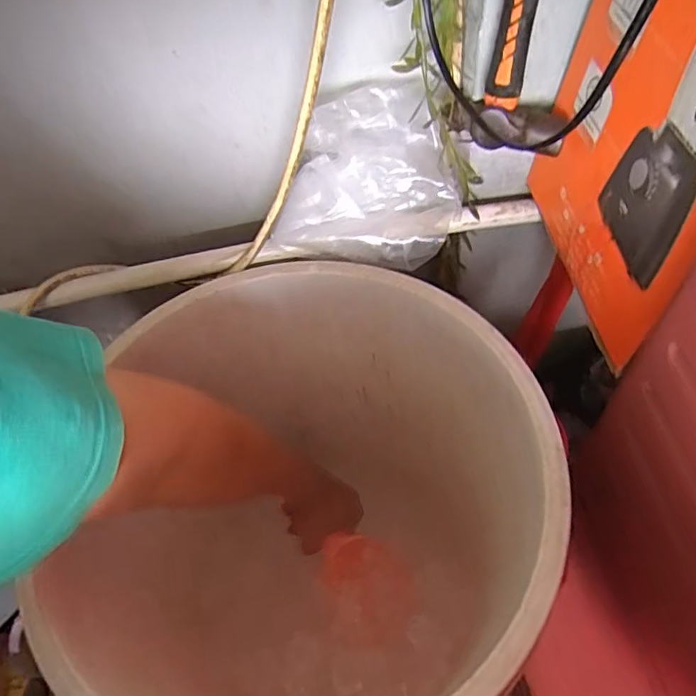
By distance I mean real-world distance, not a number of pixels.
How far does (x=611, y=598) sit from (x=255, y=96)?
51.1cm

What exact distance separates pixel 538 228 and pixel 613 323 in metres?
0.192

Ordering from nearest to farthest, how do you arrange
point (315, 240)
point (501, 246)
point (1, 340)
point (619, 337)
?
point (1, 340) < point (619, 337) < point (315, 240) < point (501, 246)

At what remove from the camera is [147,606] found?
605 millimetres

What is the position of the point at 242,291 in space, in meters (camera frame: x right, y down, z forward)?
(-0.096, -0.051, 0.514)

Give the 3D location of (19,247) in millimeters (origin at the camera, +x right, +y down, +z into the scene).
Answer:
(-334, -102, 574)

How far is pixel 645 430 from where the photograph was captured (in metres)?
0.386

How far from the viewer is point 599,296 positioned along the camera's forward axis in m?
0.431

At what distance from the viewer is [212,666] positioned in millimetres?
629

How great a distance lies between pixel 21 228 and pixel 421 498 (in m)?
0.571

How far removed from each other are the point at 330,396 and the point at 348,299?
0.174 m

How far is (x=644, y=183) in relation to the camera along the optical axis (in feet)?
1.177

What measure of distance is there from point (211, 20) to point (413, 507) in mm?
654

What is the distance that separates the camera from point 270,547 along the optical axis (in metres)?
0.724

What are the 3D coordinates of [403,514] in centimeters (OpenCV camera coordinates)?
(7.7, 23.2, 78.8)

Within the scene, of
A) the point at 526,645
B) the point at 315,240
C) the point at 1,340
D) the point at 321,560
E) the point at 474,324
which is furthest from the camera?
the point at 321,560

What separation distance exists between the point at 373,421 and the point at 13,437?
1.543 ft

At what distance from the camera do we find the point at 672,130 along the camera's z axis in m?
0.330

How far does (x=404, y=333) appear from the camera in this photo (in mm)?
533

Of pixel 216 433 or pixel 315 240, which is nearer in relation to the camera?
pixel 216 433

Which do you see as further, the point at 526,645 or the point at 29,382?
the point at 526,645

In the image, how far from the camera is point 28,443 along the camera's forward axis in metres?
0.266

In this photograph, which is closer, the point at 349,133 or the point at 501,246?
the point at 349,133
